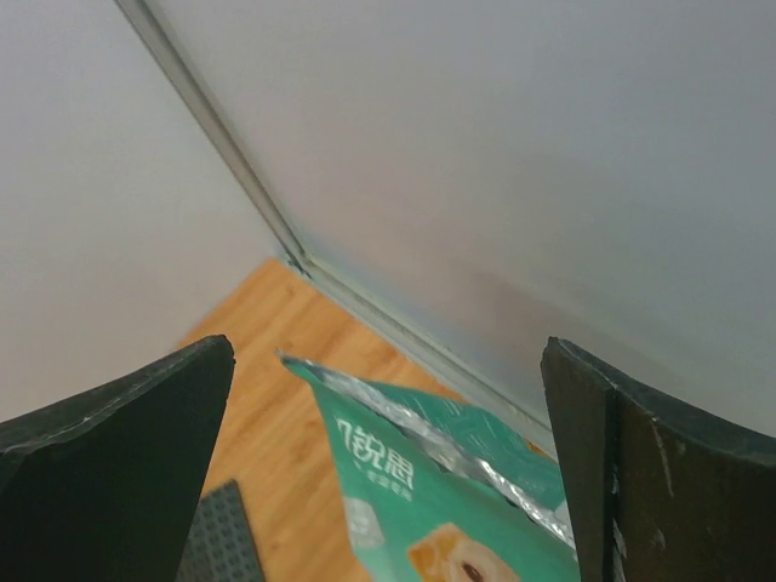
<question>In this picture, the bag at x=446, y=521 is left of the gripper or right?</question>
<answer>right</answer>
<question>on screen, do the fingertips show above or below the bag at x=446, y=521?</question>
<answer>above</answer>
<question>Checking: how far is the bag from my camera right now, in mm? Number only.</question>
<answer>272</answer>
